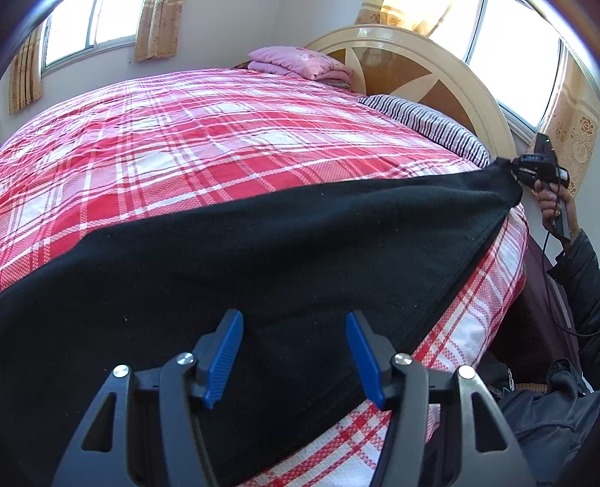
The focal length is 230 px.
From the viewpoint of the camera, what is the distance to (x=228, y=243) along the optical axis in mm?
132

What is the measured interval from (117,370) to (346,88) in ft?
4.92

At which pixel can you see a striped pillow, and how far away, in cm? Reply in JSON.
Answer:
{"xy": [424, 120], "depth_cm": 61.2}

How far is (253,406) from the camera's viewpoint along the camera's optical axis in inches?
3.52

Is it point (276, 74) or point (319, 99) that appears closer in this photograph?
point (319, 99)

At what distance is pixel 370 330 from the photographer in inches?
3.67

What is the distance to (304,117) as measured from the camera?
1.238 feet

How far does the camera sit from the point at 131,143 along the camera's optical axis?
213mm

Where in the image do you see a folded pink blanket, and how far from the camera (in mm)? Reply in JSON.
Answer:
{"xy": [300, 66], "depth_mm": 824}

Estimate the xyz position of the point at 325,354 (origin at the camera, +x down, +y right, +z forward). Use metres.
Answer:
(0.052, 0.017, 0.112)

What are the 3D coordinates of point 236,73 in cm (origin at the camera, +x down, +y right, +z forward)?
(-83.5, -26.1, 78.0)

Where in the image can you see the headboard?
(450, 74)

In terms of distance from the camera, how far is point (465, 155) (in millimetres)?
538

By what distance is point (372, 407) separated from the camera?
0.11 meters

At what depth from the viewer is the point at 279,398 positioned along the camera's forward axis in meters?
0.10

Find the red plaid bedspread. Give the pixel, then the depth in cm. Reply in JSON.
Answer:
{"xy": [210, 150], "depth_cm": 22.6}

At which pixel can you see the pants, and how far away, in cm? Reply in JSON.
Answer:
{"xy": [269, 262], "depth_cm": 13.5}

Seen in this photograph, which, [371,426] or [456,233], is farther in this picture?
[456,233]

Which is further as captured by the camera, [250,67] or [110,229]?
[250,67]

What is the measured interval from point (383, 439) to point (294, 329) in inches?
3.48

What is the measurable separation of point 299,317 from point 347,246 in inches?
2.49

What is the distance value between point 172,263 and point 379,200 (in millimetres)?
162
